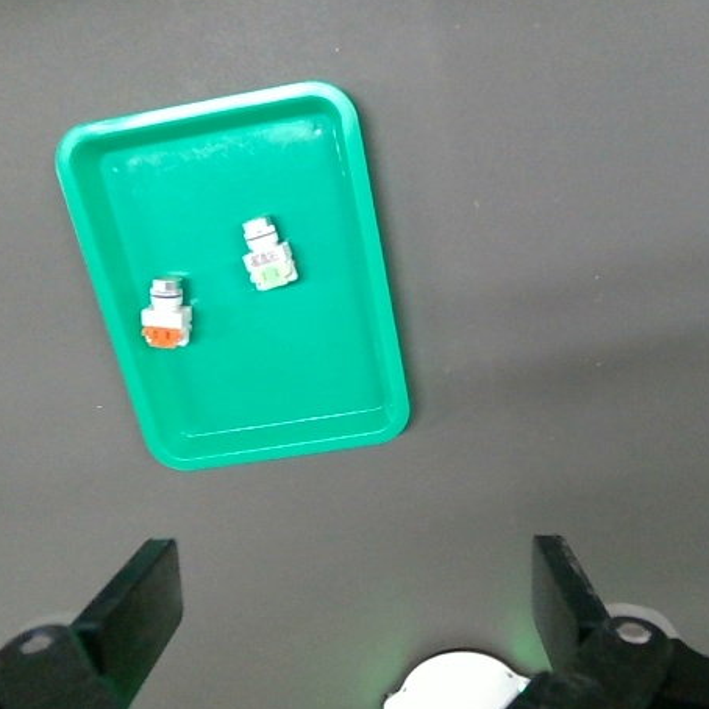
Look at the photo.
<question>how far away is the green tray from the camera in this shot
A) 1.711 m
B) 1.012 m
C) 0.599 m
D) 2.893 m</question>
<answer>C) 0.599 m</answer>
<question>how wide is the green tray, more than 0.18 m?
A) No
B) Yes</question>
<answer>B) Yes</answer>
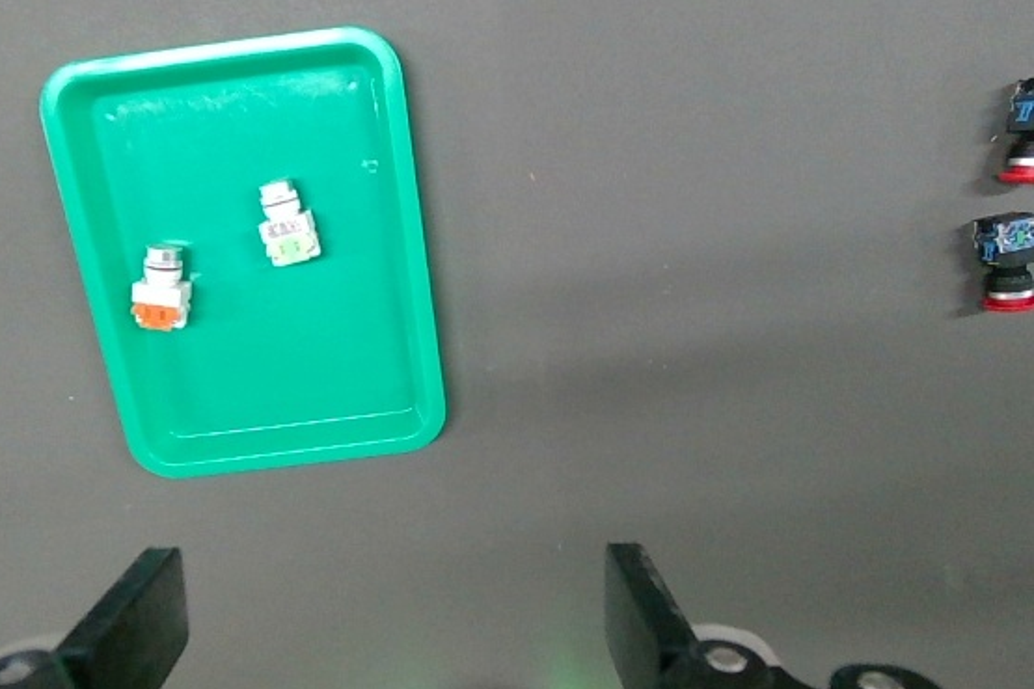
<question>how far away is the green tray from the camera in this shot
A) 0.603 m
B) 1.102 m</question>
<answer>A) 0.603 m</answer>
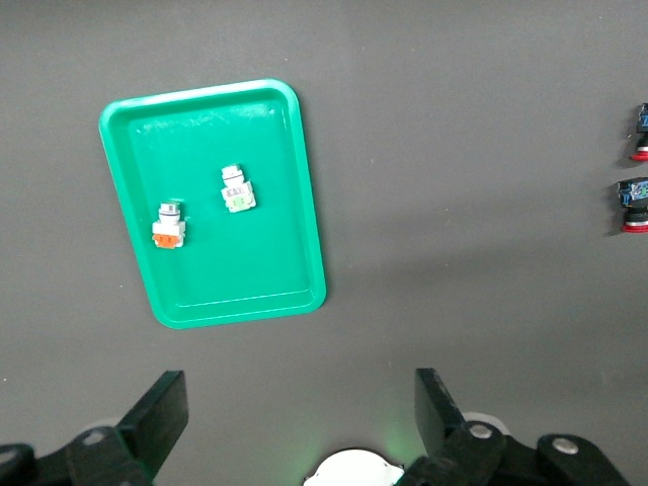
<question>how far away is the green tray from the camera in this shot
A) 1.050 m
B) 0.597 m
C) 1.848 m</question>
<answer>B) 0.597 m</answer>
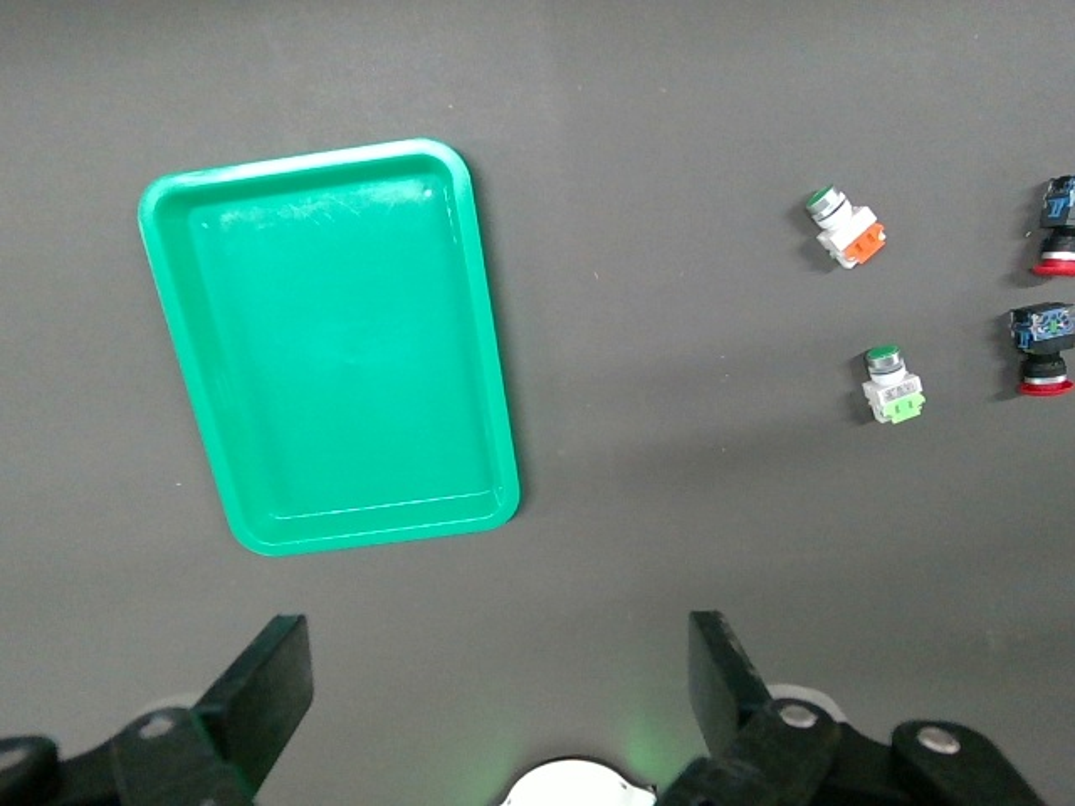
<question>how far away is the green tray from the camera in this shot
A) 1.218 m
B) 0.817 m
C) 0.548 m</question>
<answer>C) 0.548 m</answer>
